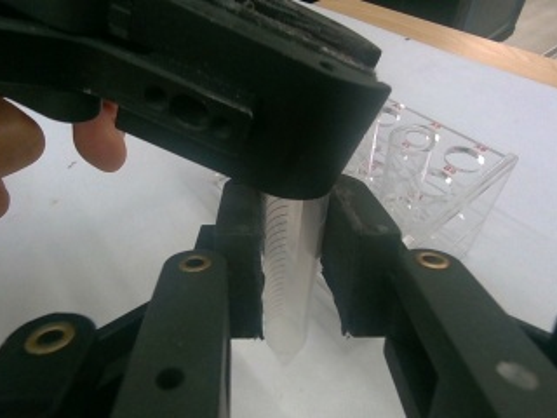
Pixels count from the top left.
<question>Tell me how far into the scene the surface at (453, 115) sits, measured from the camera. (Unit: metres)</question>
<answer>0.321 metres</answer>
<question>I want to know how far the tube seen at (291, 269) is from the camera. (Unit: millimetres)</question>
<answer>95 millimetres</answer>
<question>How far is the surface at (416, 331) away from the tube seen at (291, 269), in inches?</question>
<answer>1.3 inches</answer>
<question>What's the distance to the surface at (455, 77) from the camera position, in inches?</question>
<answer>14.3 inches</answer>
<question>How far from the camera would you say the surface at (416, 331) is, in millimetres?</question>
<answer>70 millimetres</answer>
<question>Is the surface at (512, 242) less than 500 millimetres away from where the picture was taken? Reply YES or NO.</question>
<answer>YES</answer>
